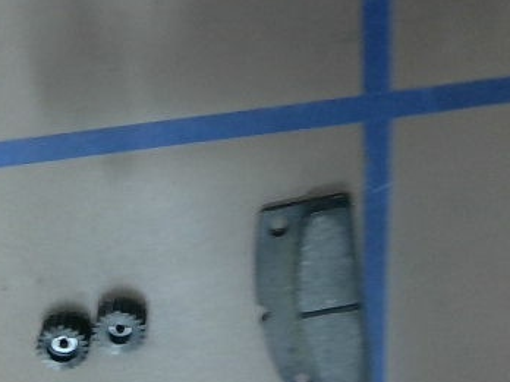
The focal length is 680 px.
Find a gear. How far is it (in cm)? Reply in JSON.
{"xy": [68, 331], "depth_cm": 27.2}
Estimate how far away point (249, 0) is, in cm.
23.1
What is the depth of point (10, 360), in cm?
28.8
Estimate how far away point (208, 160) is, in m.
0.253
